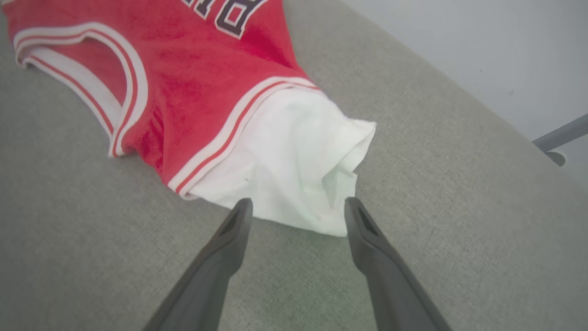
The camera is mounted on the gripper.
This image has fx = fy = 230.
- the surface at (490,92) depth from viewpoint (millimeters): 392
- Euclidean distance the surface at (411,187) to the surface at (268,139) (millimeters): 140
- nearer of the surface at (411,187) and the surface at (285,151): surface at (285,151)
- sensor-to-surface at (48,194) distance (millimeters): 173
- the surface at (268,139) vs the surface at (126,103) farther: surface at (126,103)
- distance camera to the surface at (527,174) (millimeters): 246
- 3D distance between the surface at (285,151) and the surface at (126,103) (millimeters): 142
